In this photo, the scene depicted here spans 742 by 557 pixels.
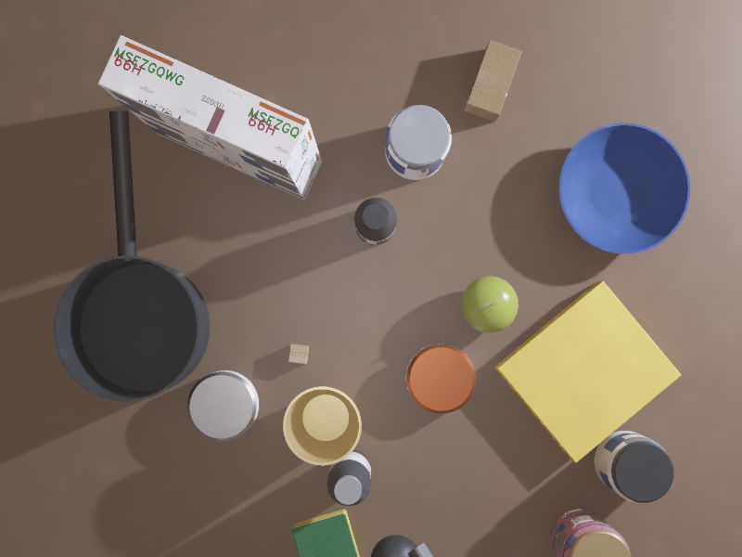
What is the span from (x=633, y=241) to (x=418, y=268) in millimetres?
267

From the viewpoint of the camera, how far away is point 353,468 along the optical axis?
1.169 meters

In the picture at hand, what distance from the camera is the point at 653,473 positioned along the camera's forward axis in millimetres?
1192

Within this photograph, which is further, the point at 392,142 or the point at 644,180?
the point at 644,180

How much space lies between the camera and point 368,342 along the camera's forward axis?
1294 mm

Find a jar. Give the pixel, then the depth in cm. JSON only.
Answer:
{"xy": [417, 142], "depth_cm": 118.8}

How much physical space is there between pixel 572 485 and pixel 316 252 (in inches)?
17.02

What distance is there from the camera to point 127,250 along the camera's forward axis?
120.2 centimetres

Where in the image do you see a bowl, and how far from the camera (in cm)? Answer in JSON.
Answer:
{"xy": [624, 187], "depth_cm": 129.6}

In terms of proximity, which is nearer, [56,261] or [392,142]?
[392,142]

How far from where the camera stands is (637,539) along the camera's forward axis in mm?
1286

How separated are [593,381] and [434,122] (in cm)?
37.0

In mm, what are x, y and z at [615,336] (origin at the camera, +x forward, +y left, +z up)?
(1261, -299, -71)

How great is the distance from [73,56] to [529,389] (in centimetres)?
70.6

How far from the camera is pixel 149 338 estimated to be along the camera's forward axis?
1290mm

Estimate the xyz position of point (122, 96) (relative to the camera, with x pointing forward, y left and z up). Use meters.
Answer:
(1.025, 0.246, 0.181)

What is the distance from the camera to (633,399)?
4.129 ft

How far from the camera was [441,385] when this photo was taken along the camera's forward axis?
125.7 cm
